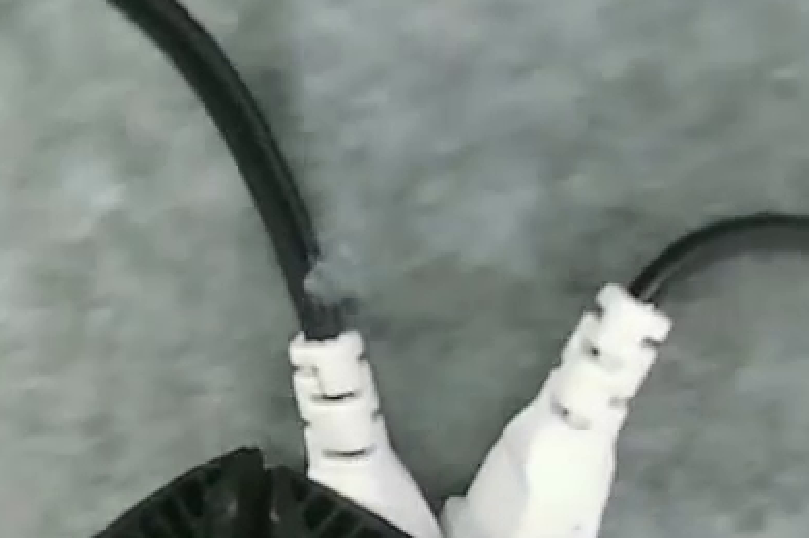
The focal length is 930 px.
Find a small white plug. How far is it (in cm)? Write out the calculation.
Position in the image: (352, 460)
Edges: (309, 467), (388, 435)
Apparent size = sqrt((388 - 309)^2 + (467 - 435)^2) = 85 px
Real size: about 1.0 cm
Depth = focal length * real size / apparent size = 930 * 1.0 / 85 = 10.9 cm
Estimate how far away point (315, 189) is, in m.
0.105
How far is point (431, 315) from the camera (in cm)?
11.1
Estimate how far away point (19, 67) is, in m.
0.101
